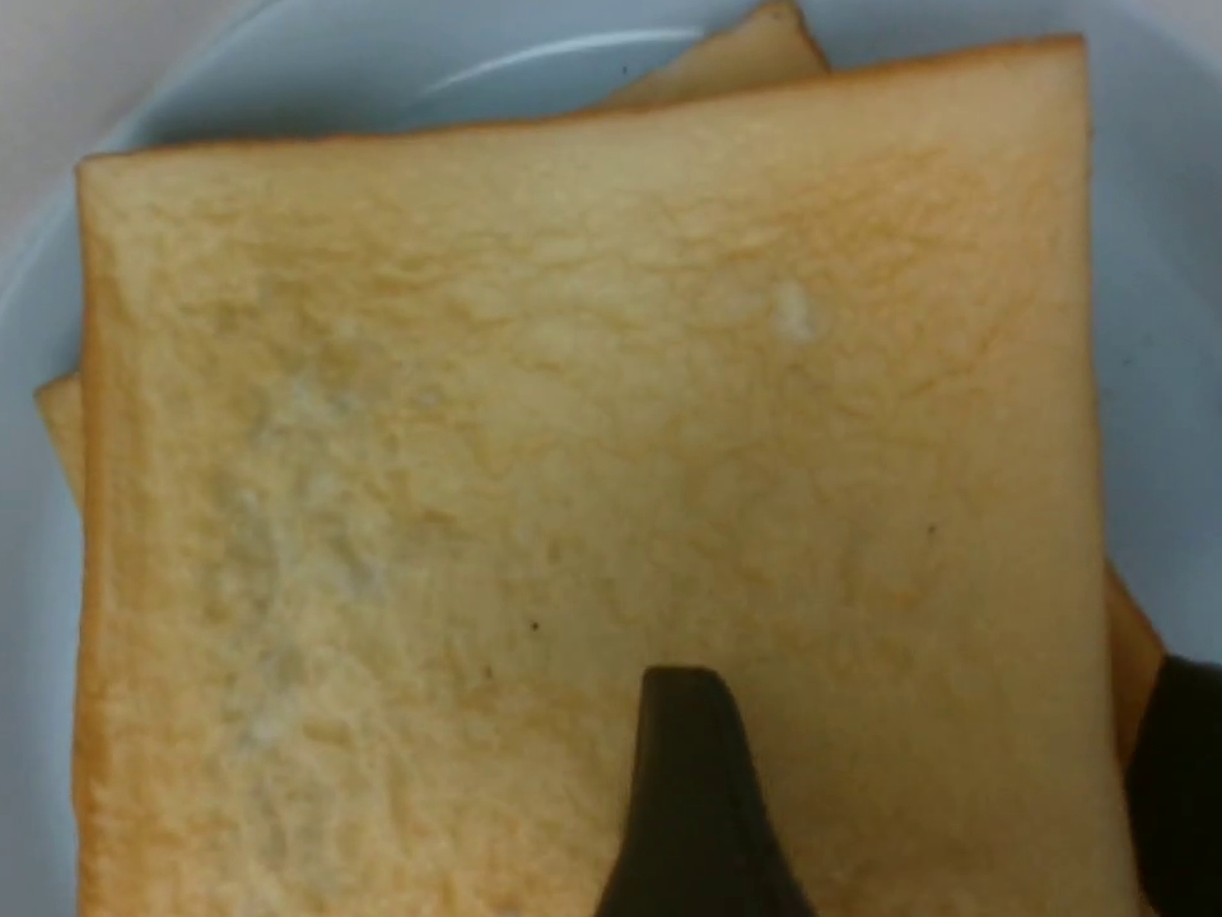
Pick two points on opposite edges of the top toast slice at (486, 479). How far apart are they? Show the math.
True span: about 11.3 cm
Edge pixels: (84, 481), (1098, 476)
Span in pixels = sqrt((1098 - 84)^2 + (481 - 476)^2) = 1014 px
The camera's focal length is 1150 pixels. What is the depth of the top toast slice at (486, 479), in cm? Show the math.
Depth = focal length * true span / span in pixels = 1150 * 11.3 / 1014 = 12.8 cm
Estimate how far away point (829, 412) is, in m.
0.12
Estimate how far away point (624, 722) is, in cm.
12.2
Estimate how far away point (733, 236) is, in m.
0.13
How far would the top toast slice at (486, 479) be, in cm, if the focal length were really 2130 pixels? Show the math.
Depth = focal length * true span / span in pixels = 2130 * 11.3 / 1014 = 23.7 cm
